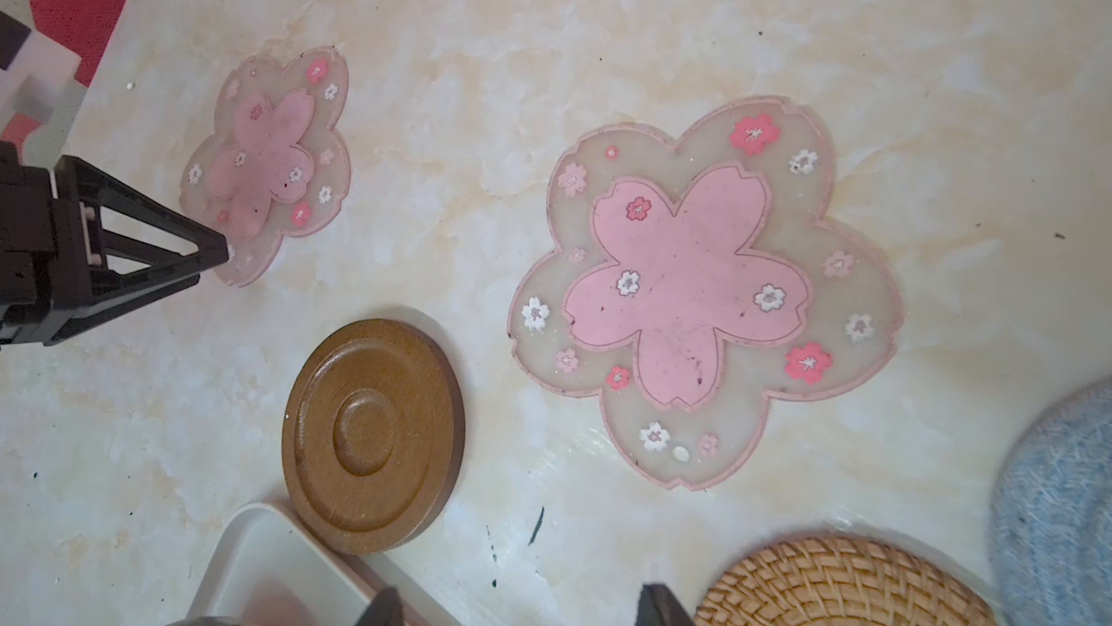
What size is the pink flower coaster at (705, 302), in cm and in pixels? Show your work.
Actual size ~ 13.8 cm
Opposite edges: (592, 132), (778, 398)
Apparent size = sqrt((778 - 592)**2 + (398 - 132)**2) = 325 px
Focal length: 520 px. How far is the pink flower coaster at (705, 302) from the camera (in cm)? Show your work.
Depth = focal length * actual size / apparent size = 520 * 13.8 / 325 = 22.1 cm
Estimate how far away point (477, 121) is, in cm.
28.0
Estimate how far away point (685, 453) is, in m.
0.209
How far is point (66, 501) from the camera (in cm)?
37.2
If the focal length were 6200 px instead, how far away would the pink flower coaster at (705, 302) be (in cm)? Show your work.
Depth = focal length * actual size / apparent size = 6200 * 13.8 / 325 = 263.3 cm
